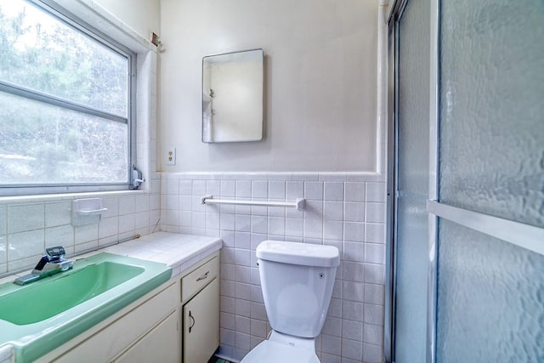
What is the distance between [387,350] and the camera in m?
1.19

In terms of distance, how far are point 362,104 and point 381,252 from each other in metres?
0.86

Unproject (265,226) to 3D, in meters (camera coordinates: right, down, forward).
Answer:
(-0.04, 0.29, 1.37)

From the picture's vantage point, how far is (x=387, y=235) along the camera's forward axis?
118 centimetres

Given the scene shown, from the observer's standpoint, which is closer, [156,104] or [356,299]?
[356,299]

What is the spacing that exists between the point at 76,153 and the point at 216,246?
0.96 meters

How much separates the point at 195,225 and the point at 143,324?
0.71m

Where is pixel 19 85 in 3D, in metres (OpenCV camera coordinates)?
(-1.14, -0.43, 0.96)

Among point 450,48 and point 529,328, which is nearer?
point 529,328

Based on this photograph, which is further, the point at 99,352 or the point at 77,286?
the point at 77,286

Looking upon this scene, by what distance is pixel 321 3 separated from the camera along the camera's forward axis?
1.29 m

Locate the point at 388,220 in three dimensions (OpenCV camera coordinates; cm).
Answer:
(65, 22, 118)

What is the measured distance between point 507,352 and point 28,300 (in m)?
1.42

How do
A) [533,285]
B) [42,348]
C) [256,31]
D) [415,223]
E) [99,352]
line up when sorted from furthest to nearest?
1. [256,31]
2. [415,223]
3. [99,352]
4. [42,348]
5. [533,285]

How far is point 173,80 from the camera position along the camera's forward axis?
1586 millimetres

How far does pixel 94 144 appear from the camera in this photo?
4.23 feet

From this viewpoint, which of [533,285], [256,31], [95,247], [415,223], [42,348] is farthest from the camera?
[256,31]

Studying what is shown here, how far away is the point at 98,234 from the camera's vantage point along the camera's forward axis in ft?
3.95

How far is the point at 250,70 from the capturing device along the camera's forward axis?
4.59 ft

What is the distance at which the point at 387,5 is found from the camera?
1171mm

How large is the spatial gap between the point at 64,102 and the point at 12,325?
3.44ft

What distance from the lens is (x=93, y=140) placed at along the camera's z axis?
4.20 feet

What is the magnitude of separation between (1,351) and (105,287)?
1.92ft
